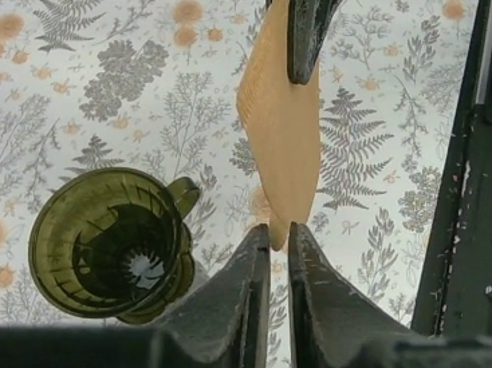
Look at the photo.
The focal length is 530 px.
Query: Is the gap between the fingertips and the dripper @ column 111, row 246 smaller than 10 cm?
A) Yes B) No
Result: B
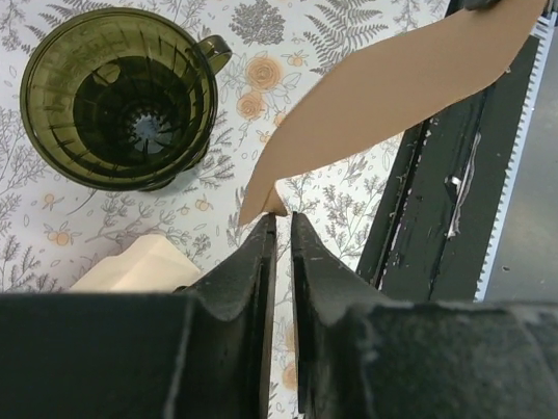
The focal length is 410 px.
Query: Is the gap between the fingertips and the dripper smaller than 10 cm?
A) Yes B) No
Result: B
